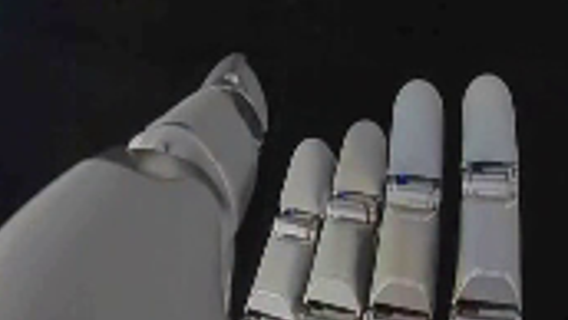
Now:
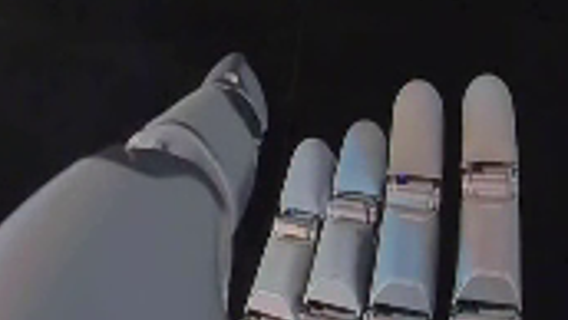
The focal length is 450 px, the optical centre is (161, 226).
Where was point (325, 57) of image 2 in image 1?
[310, 85]
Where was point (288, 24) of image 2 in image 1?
[276, 52]
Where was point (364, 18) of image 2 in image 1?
[350, 48]
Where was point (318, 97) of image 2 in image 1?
[303, 124]
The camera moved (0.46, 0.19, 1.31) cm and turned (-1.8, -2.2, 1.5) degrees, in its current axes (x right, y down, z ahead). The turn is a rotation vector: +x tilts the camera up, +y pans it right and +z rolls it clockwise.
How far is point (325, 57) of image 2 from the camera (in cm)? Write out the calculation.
In image 1: (310, 85)
Lens distortion: too large to triangulate
Depth by eye ~ 62.4 cm
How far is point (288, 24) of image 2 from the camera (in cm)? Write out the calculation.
In image 1: (276, 52)
Lens distortion: too large to triangulate
Depth by eye ~ 66.5 cm
